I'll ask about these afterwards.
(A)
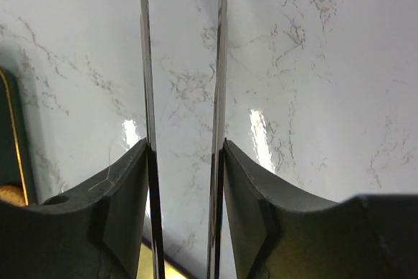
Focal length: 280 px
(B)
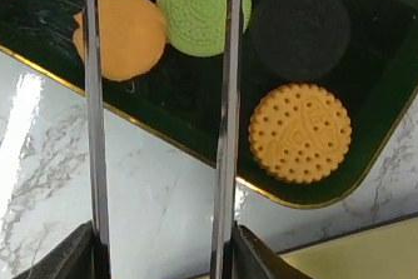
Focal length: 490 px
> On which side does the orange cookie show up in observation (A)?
left
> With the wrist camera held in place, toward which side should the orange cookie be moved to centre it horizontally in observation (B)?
left
